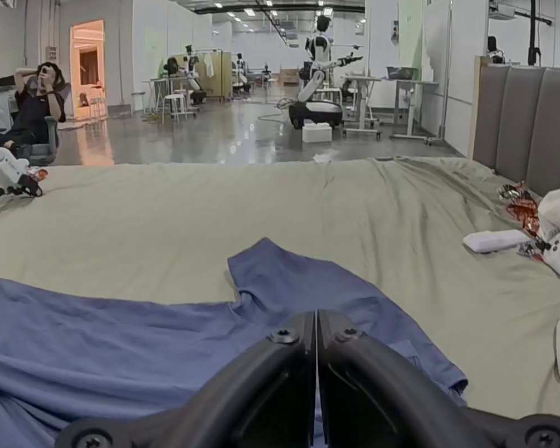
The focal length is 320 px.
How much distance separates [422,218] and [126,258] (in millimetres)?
571

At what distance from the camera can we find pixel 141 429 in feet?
0.194

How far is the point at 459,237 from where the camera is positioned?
532 mm

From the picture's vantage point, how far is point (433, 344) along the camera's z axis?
331 mm

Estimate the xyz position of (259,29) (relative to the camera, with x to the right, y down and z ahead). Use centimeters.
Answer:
(-56.4, -429.6, 617.0)

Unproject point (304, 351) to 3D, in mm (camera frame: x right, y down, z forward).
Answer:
(6, 37, 87)

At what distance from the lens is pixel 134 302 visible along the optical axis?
411 millimetres

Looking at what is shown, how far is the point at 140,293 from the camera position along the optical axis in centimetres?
44.2

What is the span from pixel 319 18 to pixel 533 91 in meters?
3.705

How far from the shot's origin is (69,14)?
5125 millimetres

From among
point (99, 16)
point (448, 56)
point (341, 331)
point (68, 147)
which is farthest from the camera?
point (99, 16)

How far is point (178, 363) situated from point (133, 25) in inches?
277.85

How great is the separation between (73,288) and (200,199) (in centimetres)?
38.6

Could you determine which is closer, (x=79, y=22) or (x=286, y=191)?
(x=286, y=191)

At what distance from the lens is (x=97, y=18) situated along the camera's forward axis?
5.233 metres

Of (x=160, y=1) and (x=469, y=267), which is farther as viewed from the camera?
(x=160, y=1)

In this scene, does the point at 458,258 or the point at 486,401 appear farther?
the point at 458,258

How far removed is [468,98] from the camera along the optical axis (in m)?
2.356

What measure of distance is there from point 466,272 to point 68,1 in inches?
335.36

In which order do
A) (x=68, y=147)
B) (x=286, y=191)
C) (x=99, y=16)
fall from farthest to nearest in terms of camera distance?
(x=99, y=16) > (x=68, y=147) > (x=286, y=191)

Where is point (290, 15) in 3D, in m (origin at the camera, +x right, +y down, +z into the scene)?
(0.103, -4.534, 5.918)

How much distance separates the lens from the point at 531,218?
533 mm

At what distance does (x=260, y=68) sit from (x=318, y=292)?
22.312ft
